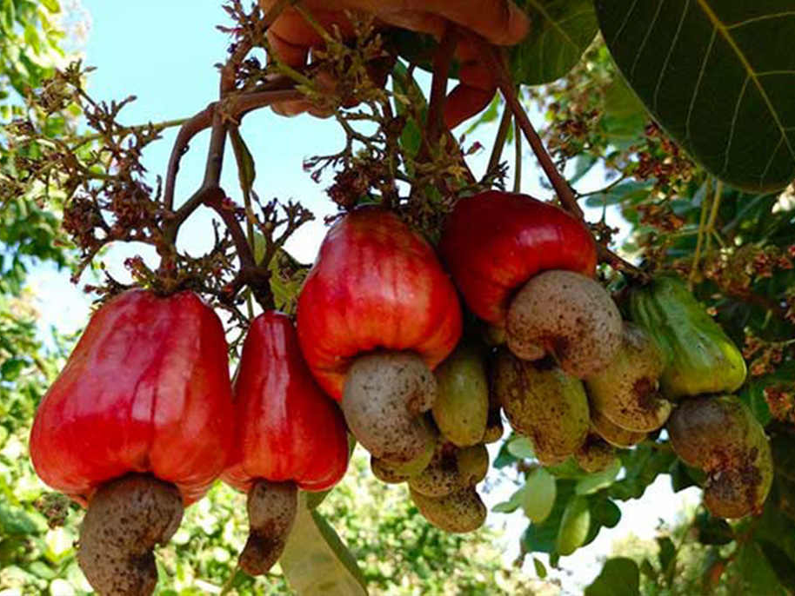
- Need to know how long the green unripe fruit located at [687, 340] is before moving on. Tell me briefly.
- Estimated 4.1 cm.
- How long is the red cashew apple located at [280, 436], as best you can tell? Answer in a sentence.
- It measures roughly 7.6 cm.
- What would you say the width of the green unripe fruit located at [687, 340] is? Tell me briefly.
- 2.5 cm
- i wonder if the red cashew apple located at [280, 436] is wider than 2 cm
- Yes
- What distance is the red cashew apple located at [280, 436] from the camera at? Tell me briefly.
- Roughly 42.6 cm from the viewpoint.
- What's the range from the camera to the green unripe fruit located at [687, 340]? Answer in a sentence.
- The camera is 45.3 cm from the green unripe fruit located at [687, 340].
